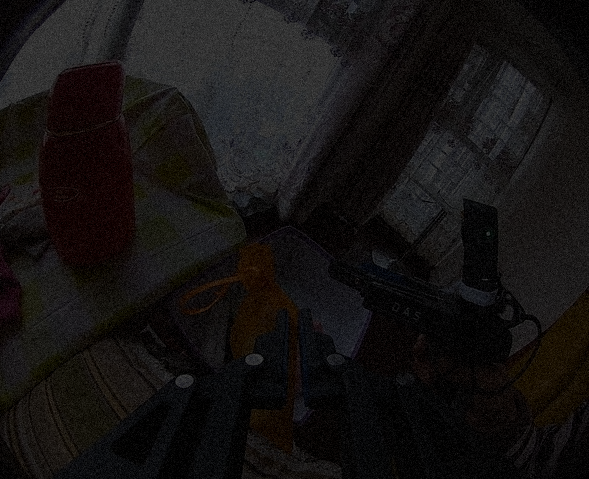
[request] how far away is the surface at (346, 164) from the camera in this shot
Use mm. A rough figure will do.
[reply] about 1368 mm
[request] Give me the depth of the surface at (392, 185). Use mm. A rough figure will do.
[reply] about 1507 mm
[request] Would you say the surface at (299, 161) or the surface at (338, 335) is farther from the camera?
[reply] the surface at (299, 161)
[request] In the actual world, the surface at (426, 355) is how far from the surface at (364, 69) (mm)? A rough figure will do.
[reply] about 1112 mm
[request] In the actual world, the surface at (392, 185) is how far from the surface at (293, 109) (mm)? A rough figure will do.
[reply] about 952 mm
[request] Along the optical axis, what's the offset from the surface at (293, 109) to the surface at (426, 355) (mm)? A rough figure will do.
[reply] about -790 mm
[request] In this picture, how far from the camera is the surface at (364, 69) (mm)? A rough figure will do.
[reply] about 736 mm
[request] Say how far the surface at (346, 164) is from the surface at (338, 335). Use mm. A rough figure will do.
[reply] about 1203 mm
